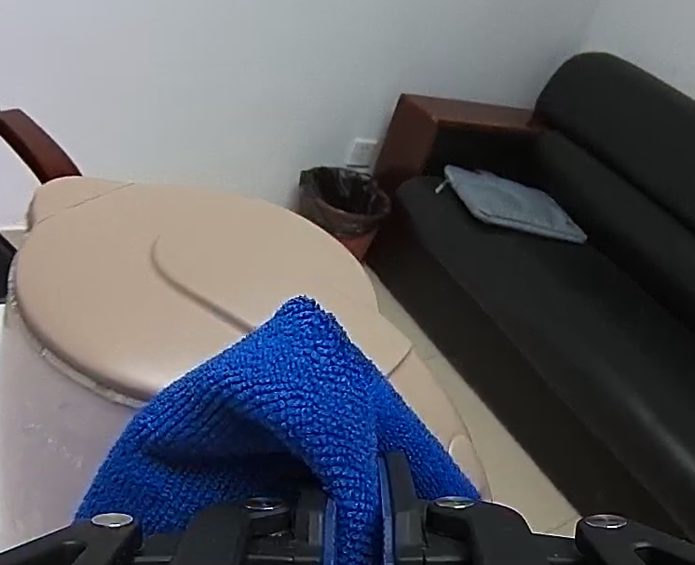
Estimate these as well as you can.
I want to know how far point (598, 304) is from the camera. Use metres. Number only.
1.645
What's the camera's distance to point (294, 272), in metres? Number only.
0.242
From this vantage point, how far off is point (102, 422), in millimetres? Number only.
190
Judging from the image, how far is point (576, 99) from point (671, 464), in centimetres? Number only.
123.6
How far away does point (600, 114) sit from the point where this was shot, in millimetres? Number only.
1998
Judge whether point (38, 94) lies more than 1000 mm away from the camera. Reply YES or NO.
YES
